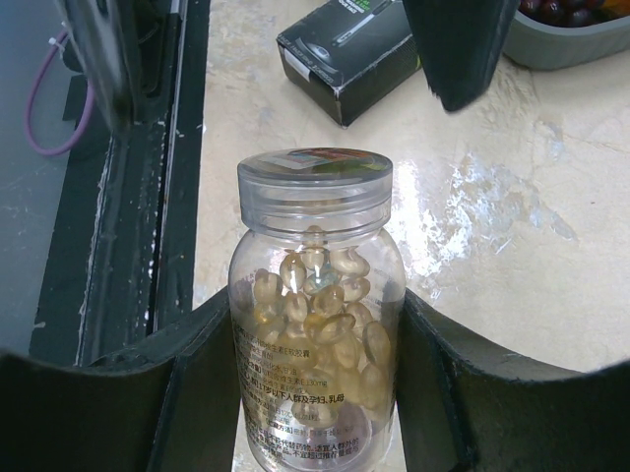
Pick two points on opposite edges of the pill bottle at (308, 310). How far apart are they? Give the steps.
True span ≈ 4.6 cm
Edges: (230, 310), (400, 310)
Span in the image = 400 - 230 = 170 px
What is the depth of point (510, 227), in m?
0.334
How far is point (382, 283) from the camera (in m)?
0.099
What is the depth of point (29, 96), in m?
0.463
